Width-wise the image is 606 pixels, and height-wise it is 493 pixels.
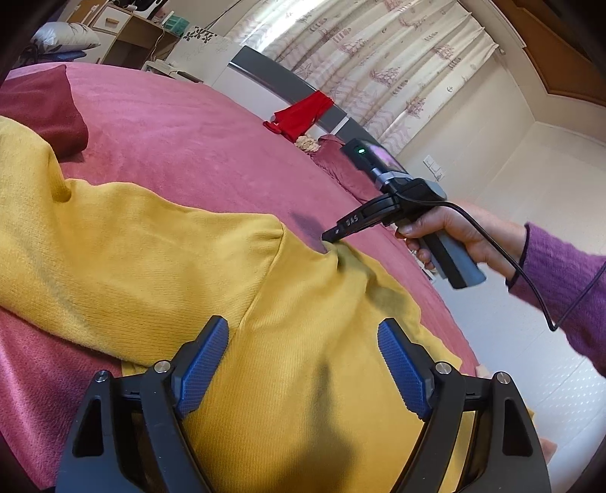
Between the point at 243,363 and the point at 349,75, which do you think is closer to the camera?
the point at 243,363

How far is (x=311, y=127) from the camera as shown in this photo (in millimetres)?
1528

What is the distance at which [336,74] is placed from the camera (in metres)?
1.35

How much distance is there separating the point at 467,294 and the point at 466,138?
4.662 feet

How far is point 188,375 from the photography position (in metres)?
0.06

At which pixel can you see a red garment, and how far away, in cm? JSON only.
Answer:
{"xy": [303, 114], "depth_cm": 142.7}

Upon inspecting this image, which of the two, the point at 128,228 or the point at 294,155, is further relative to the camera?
the point at 294,155

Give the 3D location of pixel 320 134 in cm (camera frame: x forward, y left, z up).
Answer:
(156.5, -12.7, 90.4)

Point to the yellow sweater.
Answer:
(303, 341)

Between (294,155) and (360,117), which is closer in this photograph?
(294,155)

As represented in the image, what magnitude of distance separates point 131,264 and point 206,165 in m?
0.26

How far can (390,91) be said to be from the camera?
140.0 centimetres

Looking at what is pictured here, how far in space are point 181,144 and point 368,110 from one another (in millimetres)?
1671

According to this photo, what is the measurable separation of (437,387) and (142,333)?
0.12 m

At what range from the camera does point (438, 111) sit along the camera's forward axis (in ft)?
4.76

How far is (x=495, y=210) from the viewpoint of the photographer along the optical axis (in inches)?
62.39

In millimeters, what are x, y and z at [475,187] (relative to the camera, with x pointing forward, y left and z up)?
(1789, -1714, 687)

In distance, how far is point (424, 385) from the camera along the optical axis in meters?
0.06

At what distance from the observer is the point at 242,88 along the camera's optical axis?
4.469 ft
